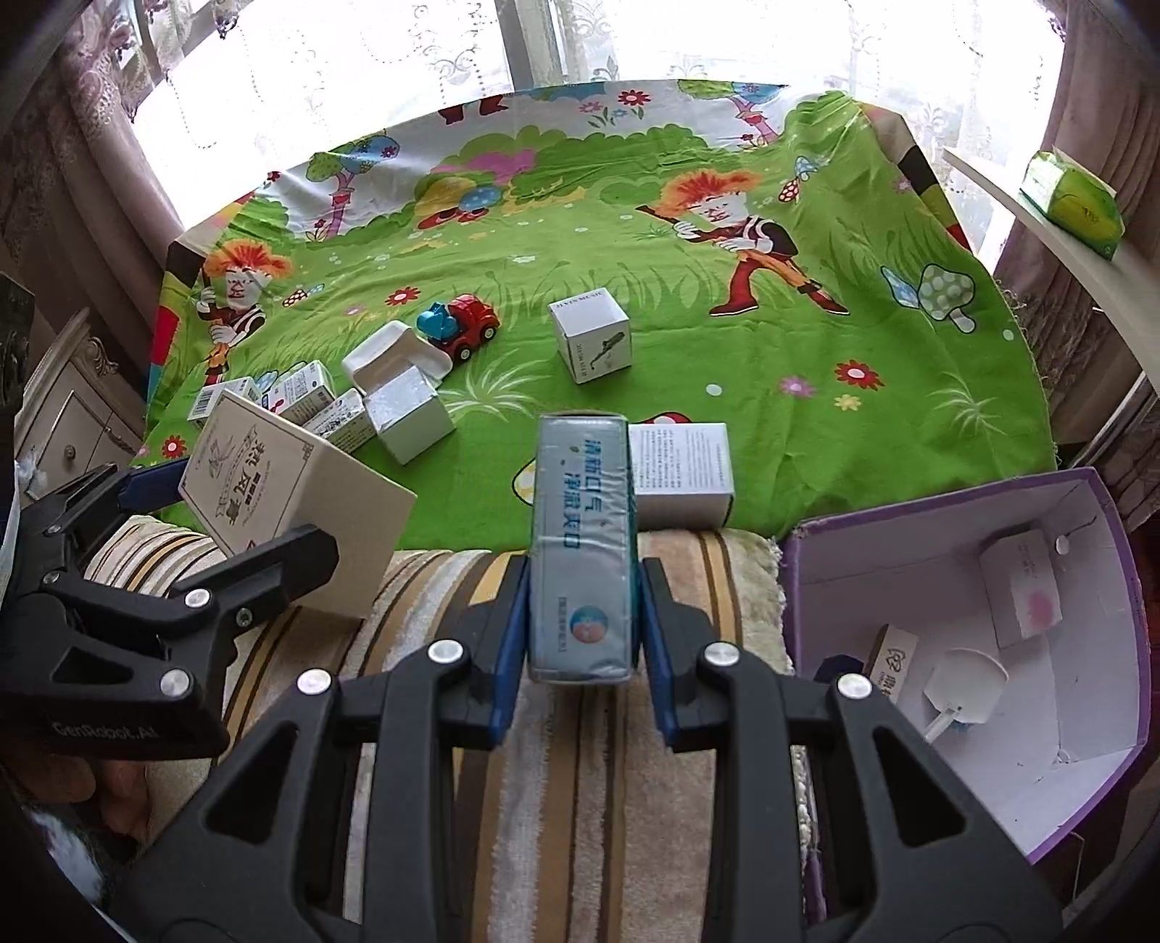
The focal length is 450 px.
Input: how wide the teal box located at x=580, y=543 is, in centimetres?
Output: 2.6 centimetres
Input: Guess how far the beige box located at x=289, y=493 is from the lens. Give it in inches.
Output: 4.3 inches
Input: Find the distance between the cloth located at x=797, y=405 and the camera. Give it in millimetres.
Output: 253 millimetres
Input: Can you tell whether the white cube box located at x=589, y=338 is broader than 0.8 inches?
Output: yes
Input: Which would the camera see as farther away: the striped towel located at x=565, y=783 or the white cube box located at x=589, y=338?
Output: the white cube box
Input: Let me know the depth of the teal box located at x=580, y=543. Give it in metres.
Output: 0.107 metres
